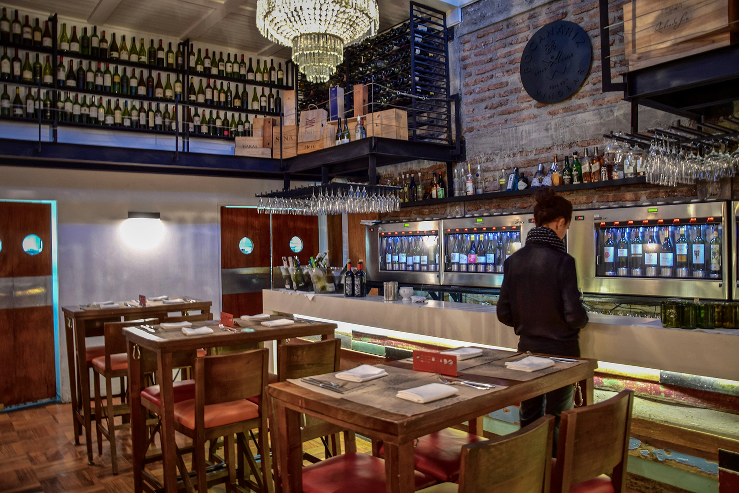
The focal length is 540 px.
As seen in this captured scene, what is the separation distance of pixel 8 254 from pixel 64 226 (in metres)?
0.61

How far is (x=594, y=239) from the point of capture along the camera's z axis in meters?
4.61

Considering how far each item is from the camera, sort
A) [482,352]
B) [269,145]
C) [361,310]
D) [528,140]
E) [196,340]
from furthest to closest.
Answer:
[269,145] → [528,140] → [361,310] → [196,340] → [482,352]

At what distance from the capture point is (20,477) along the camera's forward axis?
12.6 feet

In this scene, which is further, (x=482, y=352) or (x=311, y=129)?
(x=311, y=129)

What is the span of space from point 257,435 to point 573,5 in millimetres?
4694

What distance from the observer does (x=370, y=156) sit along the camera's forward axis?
5289mm

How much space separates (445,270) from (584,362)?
360 cm

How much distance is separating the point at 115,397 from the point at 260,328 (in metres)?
3.77

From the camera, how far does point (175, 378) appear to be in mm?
4703

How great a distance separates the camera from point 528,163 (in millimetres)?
5551

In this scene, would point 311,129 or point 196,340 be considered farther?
point 311,129

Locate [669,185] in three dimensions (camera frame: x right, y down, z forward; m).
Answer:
(2.30, -0.47, 4.16)

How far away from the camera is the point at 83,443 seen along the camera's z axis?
15.0 feet

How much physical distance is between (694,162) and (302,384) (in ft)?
10.7

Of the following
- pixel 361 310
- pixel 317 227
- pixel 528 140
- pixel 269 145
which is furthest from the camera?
pixel 317 227

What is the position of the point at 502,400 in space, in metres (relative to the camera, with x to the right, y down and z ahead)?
(0.45, 0.52, 1.83)

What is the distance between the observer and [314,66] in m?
3.70

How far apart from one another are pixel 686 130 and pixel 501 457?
282cm

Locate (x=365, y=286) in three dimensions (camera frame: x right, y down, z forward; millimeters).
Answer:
(-37, 351, 4797)

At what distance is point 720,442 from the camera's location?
8.55 feet

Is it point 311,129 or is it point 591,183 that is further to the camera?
point 311,129

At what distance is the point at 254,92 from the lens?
7898 mm
